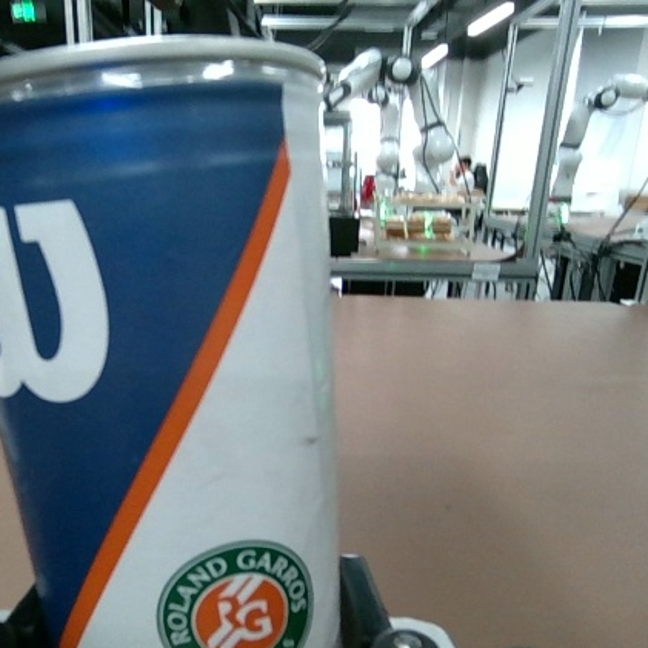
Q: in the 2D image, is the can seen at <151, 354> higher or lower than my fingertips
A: Higher
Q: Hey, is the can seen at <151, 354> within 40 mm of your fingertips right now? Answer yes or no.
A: No
